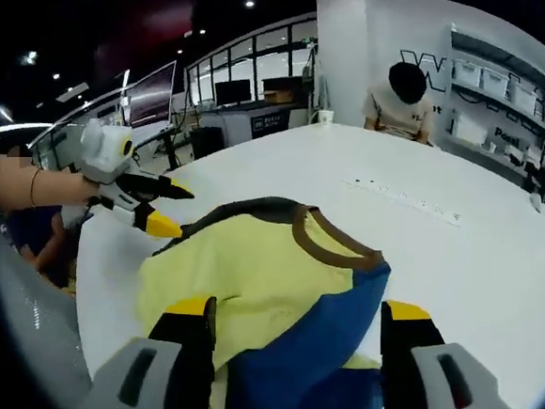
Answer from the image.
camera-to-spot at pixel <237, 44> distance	352cm
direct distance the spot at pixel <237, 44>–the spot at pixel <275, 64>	138cm
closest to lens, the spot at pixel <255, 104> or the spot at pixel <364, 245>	the spot at pixel <364, 245>
